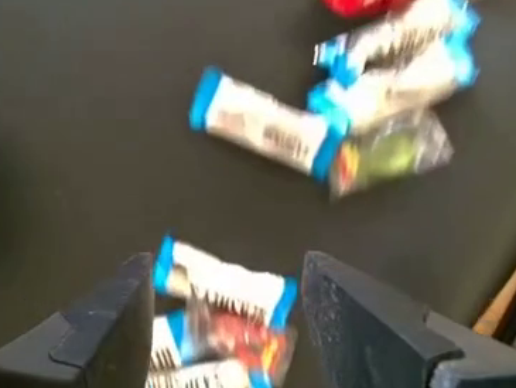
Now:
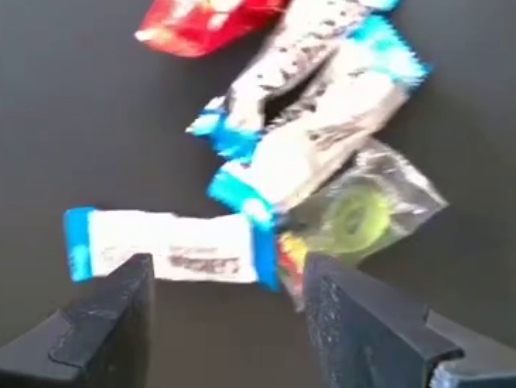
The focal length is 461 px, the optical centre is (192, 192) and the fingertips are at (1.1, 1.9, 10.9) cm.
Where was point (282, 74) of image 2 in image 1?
[390, 44]
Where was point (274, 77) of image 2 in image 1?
[385, 44]
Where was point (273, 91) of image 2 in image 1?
[380, 52]
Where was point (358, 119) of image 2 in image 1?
[423, 91]
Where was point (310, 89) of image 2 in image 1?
[401, 60]
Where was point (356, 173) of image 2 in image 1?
[407, 126]
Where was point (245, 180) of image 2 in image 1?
[338, 99]
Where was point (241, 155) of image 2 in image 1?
[343, 82]
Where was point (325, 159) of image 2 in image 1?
[393, 106]
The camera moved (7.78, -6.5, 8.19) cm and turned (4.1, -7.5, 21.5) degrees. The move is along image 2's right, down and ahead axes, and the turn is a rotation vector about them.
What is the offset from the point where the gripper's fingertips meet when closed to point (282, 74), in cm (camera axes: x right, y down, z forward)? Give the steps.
Match in image 1: (390, 44)
Lens distortion: small
Without the rotation = (390, 44) rotated by (-4.1, 7.5, -21.5) degrees = (392, -3)
Parallax in x = 392 - 282 = 110 px
Pixels from centre = 392 - 192 = 200 px
Depth = (focal length * move right - pixels from centre * move ahead) / parallax = (461 * 7.78 - 200 * 8.19) / 110 = (3586.58 - 1638) / 110 = 1948.58 / 110 = 17.7 cm
Right of the camera = (x - centre x) * depth / focal length = (282 - 192) * 17.7 / 461 = 3.5 cm
Down from the camera = (y - centre y) * depth / focal length = (74 - 192) * 17.7 / 461 = -4.5 cm
Offset = (right, down, depth) - fingertips = (3.5, -4.5, 17.7) - (1.1, 1.9, 10.9) = (2.4, -6.4, 6.8) cm
Between the fingers? no
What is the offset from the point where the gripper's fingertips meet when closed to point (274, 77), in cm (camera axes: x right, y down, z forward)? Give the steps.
Match in image 1: (385, 44)
Lens distortion: small
Without the rotation = (385, 44) rotated by (-4.1, 7.5, -21.5) degrees = (387, -1)
Parallax in x = 387 - 274 = 113 px
Pixels from centre = 387 - 192 = 195 px
Depth = (focal length * move right - pixels from centre * move ahead) / parallax = (461 * 7.78 - 195 * 8.19) / 113 = (3586.58 - 1597.05) / 113 = 1989.53 / 113 = 17.6 cm
Right of the camera = (x - centre x) * depth / focal length = (274 - 192) * 17.6 / 461 = 3.1 cm
Down from the camera = (y - centre y) * depth / focal length = (77 - 192) * 17.6 / 461 = -4.4 cm
Offset = (right, down, depth) - fingertips = (3.1, -4.4, 17.6) - (1.1, 1.9, 10.9) = (2.0, -6.3, 6.7) cm
Between the fingers? no
